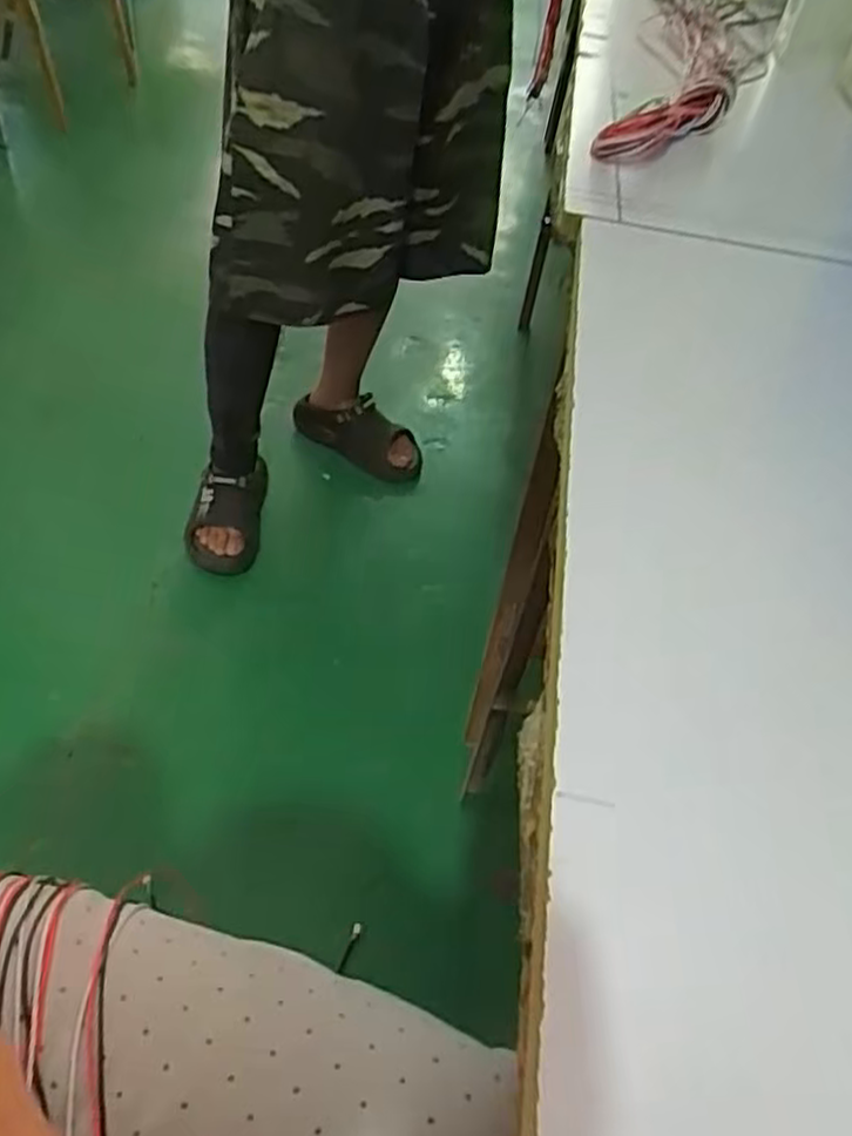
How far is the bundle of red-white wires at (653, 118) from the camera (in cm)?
73.5
